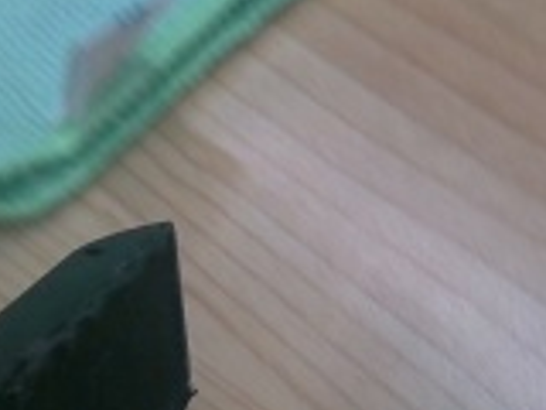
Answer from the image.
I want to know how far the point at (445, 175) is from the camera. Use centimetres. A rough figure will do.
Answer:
14 centimetres.
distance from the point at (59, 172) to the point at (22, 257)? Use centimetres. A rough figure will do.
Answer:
2 centimetres.
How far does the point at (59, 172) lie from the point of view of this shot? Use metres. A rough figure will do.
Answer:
0.15 metres.
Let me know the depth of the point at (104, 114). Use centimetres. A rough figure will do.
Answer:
15 centimetres.
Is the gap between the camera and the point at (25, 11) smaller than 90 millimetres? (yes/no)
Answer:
No.
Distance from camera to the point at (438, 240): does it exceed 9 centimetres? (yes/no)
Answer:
Yes.
